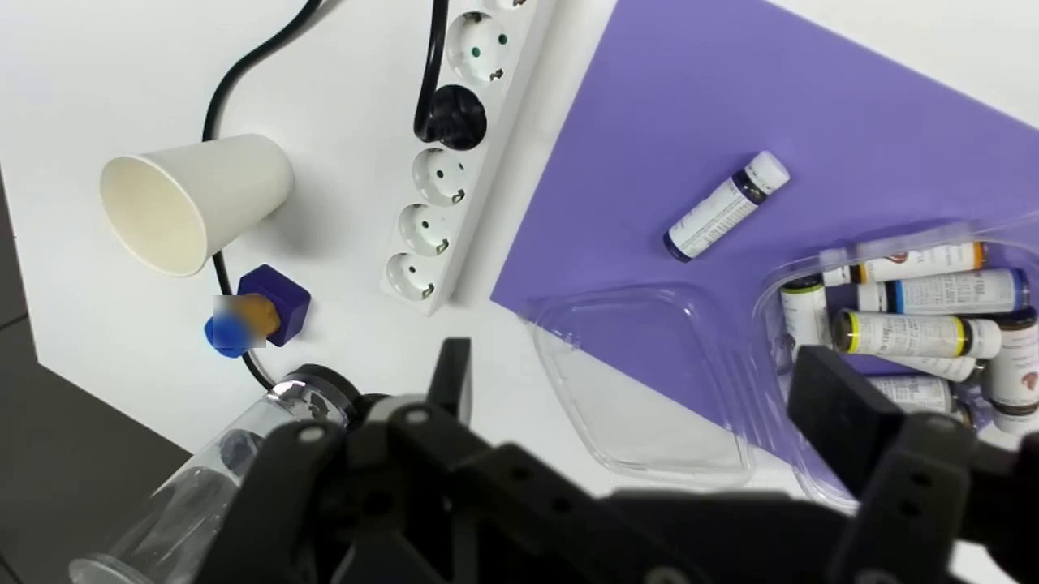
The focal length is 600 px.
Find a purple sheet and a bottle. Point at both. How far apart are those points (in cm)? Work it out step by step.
Purple sheet: at (723, 82), depth ≈ 34.0 cm
Bottle: at (986, 290), depth ≈ 32.5 cm
Difference across the image ≈ 18.3 cm
Depth difference = 34.0 − 32.5 = 1.5 cm
Total distance = √(difference across the image² + depth difference²) = √(18.3² + 1.5²) = 18.4 cm
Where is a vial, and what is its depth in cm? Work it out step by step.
Position in the image: (723, 209)
Edge pixels: (670, 253), (779, 162)
Size in pixels = √((779 − 670)² + (253 − 162)²) = 142 px
Actual size ≈ 8.1 cm
Distance from the camera = focal length × actual size / size in pixels = 600 × 8.1 / 142 = 34.2 cm
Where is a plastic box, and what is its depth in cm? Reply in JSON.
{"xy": [726, 366], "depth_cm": 42.8}
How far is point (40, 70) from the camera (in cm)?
51.2
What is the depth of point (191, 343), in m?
0.63
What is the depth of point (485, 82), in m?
0.35
